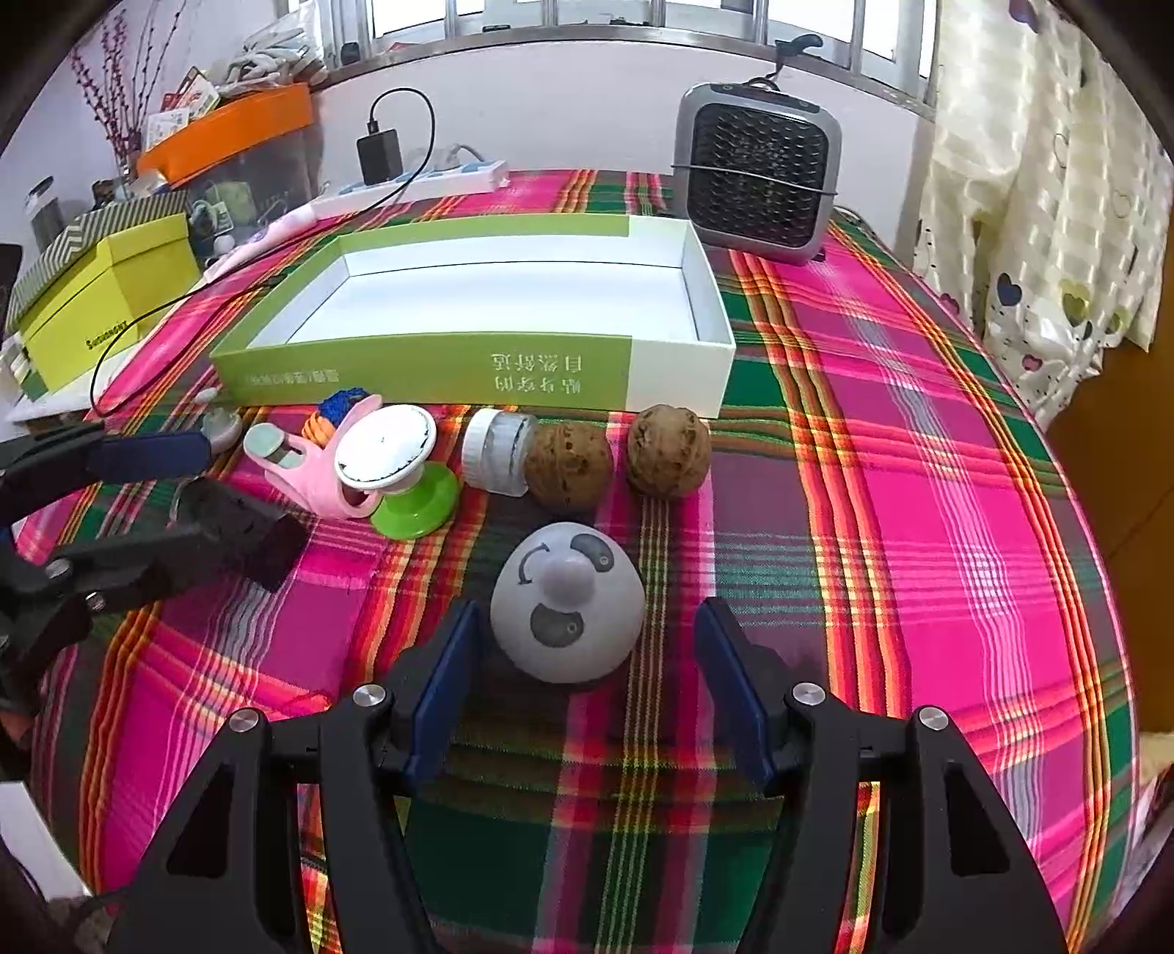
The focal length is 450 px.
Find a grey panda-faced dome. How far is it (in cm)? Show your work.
Position in the image: (566, 613)
Edges: (533, 676), (604, 534)
Size in pixels = √((604 - 533)² + (676 - 534)²) = 159 px
Physical size ≈ 4.0 cm
Depth = focal length × physical size / size in pixels = 450 × 4.0 / 159 = 11.3 cm
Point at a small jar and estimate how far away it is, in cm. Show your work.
Position in the image: (500, 452)
Edges: (490, 493), (504, 411)
Size in pixels = √((504 - 490)² + (493 - 411)²) = 83 px
Physical size ≈ 2.6 cm
Depth = focal length × physical size / size in pixels = 450 × 2.6 / 83 = 14.1 cm
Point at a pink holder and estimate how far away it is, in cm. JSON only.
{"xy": [316, 470], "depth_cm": 13.4}
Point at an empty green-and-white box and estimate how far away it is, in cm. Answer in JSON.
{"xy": [507, 294], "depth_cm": 23.6}
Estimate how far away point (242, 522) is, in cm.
12.0
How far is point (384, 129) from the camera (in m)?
0.46
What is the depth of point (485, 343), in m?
0.15
